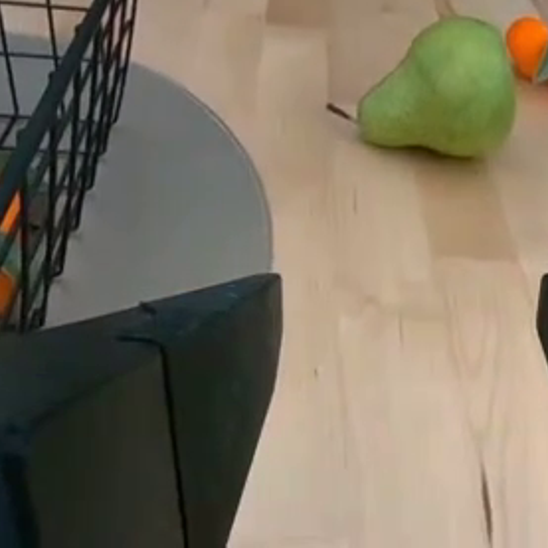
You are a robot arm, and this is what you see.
Operator: Assuming the camera doesn't move, which way should the pear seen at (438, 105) be pushed sideways so it sits in the horizontal centre of the image?
[A] right
[B] left
Robot: [B]
Operator: From this view, does the pear appear wider than 3 cm?
[A] Yes
[B] No
Robot: [A]
